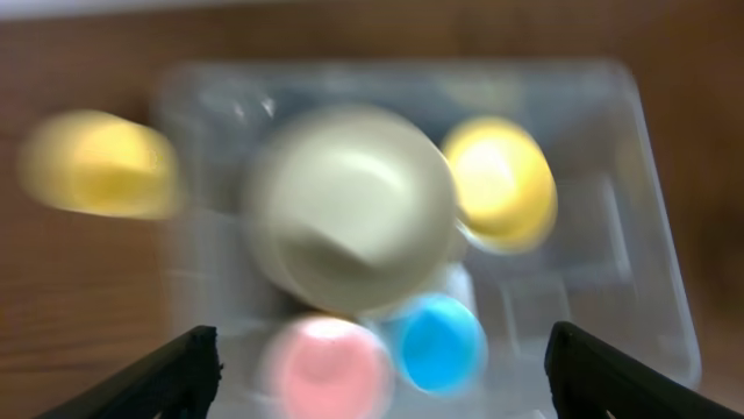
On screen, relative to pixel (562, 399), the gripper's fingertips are higher.
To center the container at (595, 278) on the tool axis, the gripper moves 24cm right and 17cm down.
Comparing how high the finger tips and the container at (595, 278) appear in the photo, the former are lower.
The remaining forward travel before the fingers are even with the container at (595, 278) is 26cm.
